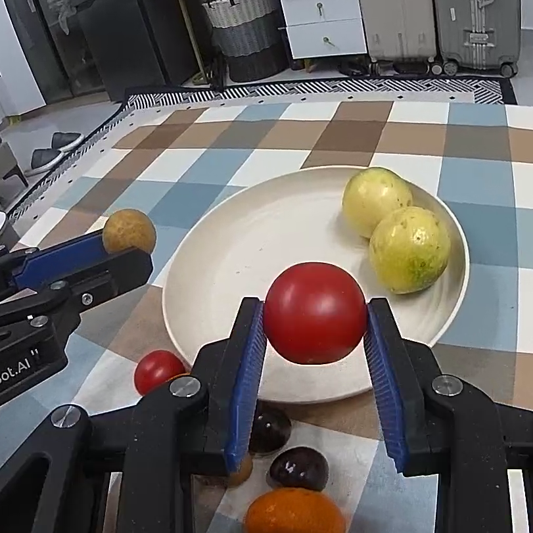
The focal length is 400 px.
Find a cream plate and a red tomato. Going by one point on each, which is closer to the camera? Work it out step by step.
Cream plate: at (285, 221), depth ~ 34.6 cm
Red tomato: at (314, 319), depth ~ 11.9 cm
Depths: 11.9 < 34.6
Answer: red tomato
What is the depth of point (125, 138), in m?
0.60
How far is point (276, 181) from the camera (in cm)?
35.9
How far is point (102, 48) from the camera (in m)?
2.13
